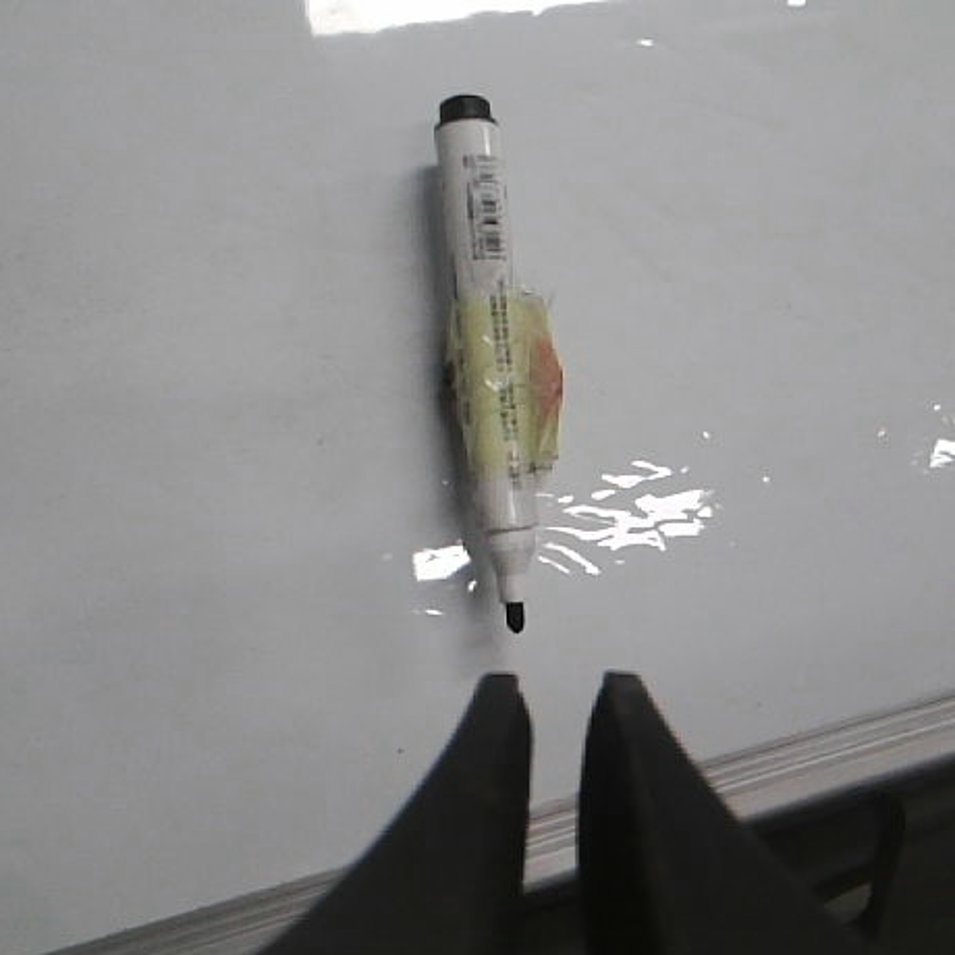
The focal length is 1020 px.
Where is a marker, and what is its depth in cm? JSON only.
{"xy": [501, 351], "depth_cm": 24.4}
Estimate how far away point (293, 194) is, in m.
0.258
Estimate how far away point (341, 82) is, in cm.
26.1
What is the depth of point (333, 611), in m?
0.260
